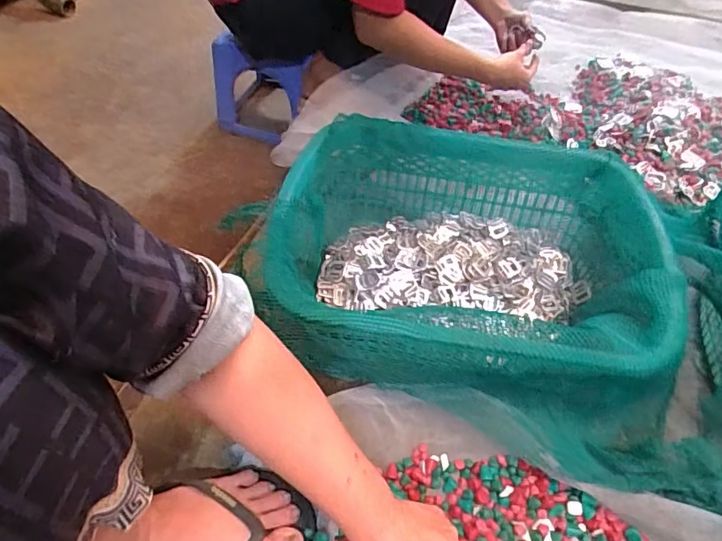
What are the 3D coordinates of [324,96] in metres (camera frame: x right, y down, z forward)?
(-0.069, -0.332, 0.951)

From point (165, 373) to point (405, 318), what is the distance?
24.6 centimetres

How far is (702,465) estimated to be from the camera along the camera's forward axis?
0.510 metres

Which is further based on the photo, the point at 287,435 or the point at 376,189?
the point at 376,189

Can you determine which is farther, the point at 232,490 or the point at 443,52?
the point at 443,52

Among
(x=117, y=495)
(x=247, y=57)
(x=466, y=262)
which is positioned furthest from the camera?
(x=247, y=57)

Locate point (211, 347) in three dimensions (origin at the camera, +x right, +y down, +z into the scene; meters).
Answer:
(-0.095, 0.049, 0.323)

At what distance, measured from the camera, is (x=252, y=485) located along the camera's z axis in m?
0.522

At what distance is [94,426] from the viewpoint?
10.35 inches

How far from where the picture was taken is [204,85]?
1303mm

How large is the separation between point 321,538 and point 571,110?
39.02 inches

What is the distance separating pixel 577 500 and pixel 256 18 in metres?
0.874

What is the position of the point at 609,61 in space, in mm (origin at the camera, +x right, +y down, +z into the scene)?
(635, -536, 1232)

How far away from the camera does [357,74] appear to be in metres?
0.931

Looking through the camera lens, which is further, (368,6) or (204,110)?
(204,110)

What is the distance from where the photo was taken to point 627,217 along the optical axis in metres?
0.665

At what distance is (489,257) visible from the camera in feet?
2.314

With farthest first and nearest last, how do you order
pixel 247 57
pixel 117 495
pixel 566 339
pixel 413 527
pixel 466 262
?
pixel 247 57 > pixel 466 262 > pixel 566 339 > pixel 413 527 > pixel 117 495

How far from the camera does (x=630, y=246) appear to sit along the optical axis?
0.658 m

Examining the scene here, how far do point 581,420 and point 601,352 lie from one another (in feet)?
0.459

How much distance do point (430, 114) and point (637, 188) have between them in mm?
490

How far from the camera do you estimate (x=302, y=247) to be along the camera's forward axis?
592 mm

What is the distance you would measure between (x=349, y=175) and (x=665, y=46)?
1.124 m
